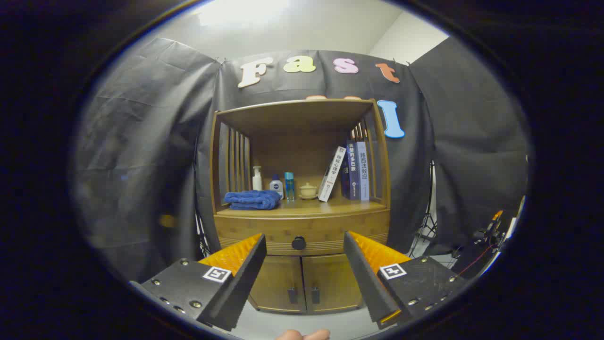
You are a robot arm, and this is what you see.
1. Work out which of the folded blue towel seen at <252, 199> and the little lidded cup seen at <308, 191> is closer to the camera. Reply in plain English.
The folded blue towel is closer.
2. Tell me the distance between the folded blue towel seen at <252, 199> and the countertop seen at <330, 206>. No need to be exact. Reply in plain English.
Estimated: 26 centimetres.
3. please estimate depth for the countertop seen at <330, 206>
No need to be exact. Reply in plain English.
Close to 50 centimetres.
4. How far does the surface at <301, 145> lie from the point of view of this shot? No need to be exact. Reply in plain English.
The surface at <301, 145> sits about 78 centimetres away.
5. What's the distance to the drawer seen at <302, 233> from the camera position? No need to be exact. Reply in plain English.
About 40 centimetres.
